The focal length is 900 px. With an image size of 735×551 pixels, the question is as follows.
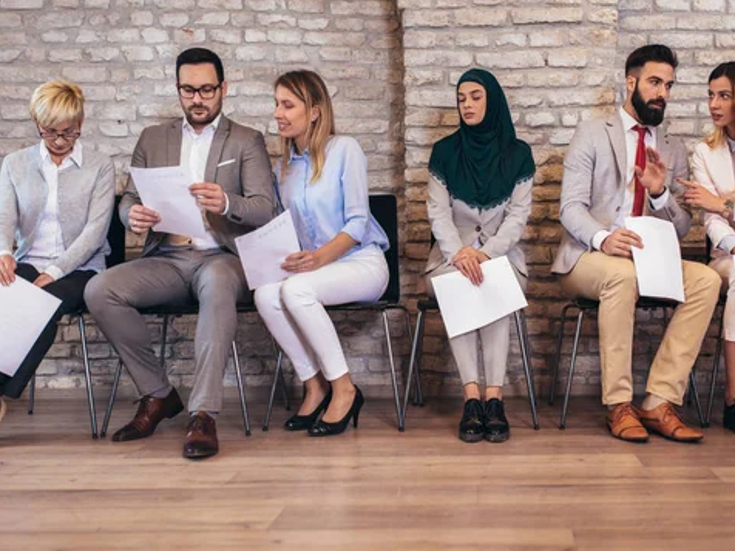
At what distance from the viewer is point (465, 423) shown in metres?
3.28

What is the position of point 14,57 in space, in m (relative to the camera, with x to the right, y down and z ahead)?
(-1.72, -1.06, 4.42)

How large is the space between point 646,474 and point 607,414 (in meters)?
0.86

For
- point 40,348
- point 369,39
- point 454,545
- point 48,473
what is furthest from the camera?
point 369,39

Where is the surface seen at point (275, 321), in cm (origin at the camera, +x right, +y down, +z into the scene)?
(-35, 18, 348)

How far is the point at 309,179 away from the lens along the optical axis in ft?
12.0

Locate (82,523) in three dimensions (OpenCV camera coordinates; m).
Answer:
(-0.73, 0.63, 2.32)

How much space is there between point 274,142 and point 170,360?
118 centimetres

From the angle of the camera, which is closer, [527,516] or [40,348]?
[527,516]

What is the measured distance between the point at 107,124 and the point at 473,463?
2601 mm

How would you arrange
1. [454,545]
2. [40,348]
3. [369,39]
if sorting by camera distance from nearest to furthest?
[454,545]
[40,348]
[369,39]

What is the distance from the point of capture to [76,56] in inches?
174

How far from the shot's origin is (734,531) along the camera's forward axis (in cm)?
214

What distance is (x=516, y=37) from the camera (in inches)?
159

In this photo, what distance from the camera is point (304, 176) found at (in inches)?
145

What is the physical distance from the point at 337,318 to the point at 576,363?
3.80ft

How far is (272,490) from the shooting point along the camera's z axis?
103 inches

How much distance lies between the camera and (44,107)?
354cm

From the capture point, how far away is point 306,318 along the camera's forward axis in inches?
134

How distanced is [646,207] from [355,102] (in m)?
1.53

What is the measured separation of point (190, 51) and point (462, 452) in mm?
1891

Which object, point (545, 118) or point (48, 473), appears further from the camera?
point (545, 118)

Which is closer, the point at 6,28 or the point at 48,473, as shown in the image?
the point at 48,473
